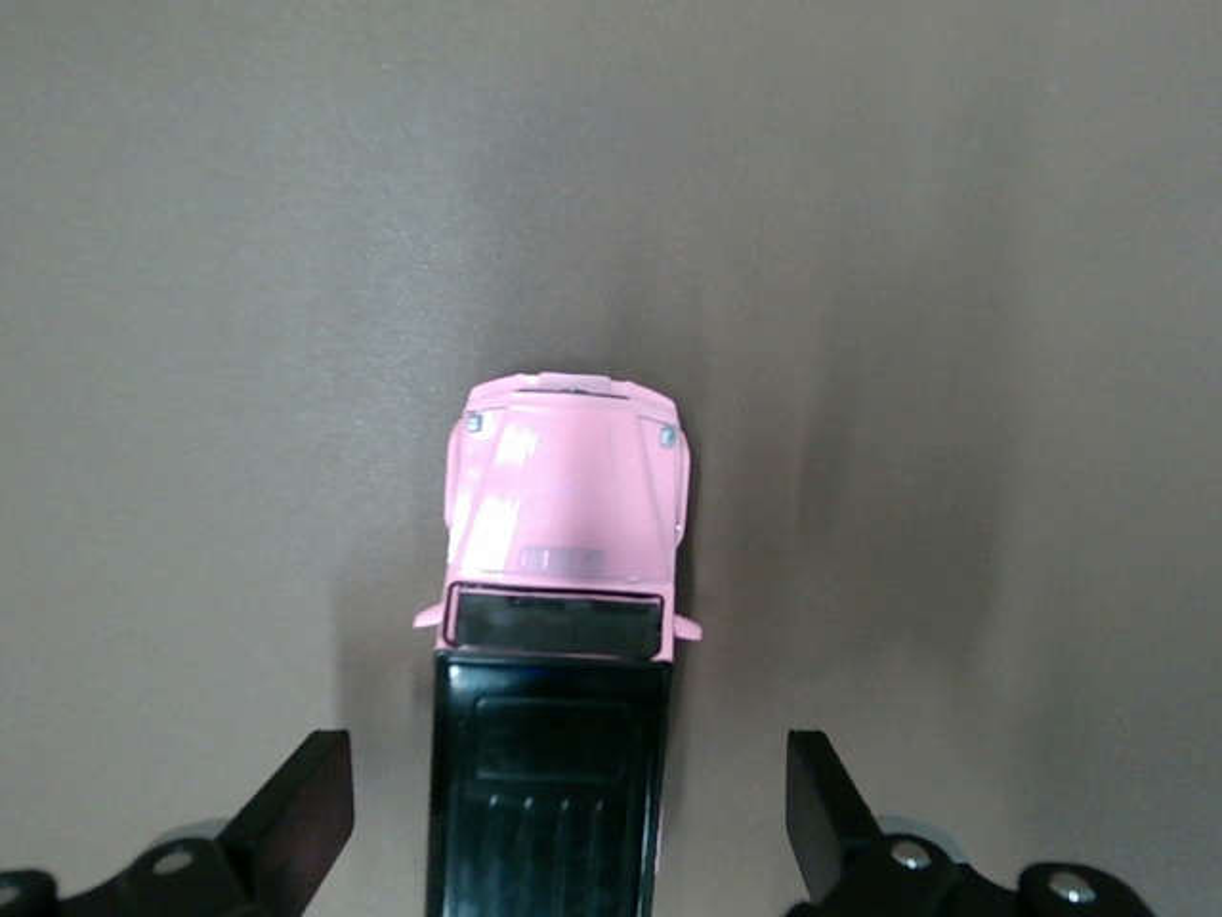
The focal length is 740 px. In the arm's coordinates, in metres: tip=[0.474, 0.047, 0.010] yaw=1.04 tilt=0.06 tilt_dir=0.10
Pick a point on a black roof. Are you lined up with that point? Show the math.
Black roof: at (550, 784)
Where the gripper would land: (570, 746)
Error right in the image ≈ -0.003 m
Error up in the image ≈ 0.007 m (as if seen from straight overhead; perspective puts the point's pixel below the landing spot)
Image right, in the arm's axes = (cos(yaw), sin(yaw)) = (cos(1.04), sin(1.04)) = (0.506, 0.862)
Image up, in the arm's axes = (-sin(yaw), cos(yaw)) = (-0.862, 0.506)
Move = error right × image right + error up × image up = -0.003 × (0.506, 0.862) + 0.007 × (-0.862, 0.506) = (-0.008, 0.001) m
Target = tip + move = (0.474, 0.047) + (-0.008, 0.001) = (0.466, 0.048) m
Distance to move = √((-0.008)² + 0.001²) = 0.008 m
Lined up (within 0.02 m)? 0.008 < 0.02, so yes
